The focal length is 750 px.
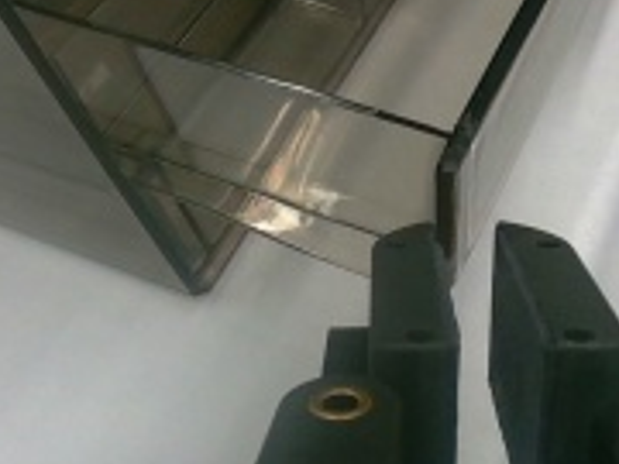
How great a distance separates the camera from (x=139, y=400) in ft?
0.49

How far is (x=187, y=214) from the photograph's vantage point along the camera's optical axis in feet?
0.47

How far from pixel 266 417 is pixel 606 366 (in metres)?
0.08

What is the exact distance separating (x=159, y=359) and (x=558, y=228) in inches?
3.36

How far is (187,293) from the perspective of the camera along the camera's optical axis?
0.16 metres

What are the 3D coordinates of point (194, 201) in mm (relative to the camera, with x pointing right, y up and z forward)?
(-20, 5, 140)

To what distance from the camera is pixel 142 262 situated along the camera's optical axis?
0.15 meters

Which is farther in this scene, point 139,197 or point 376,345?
point 139,197

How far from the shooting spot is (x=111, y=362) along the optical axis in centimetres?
15.5

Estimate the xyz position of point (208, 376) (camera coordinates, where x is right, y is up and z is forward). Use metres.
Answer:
(-0.019, -0.028, 0.148)

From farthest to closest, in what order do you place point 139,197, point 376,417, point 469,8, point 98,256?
1. point 469,8
2. point 98,256
3. point 139,197
4. point 376,417

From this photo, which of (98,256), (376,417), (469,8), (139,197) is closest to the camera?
(376,417)

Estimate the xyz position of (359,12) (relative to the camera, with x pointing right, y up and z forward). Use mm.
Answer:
(13, 54, 192)

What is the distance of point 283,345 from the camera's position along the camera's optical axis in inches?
5.83

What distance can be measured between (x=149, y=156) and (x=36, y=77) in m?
0.02

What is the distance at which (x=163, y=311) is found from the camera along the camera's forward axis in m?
0.16

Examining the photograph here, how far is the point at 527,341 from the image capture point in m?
0.08

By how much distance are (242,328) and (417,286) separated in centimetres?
7.0

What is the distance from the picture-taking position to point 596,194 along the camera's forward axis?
0.15 metres

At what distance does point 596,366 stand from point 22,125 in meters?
0.09

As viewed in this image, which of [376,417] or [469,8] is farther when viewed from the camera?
[469,8]

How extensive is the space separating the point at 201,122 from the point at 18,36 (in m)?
0.02
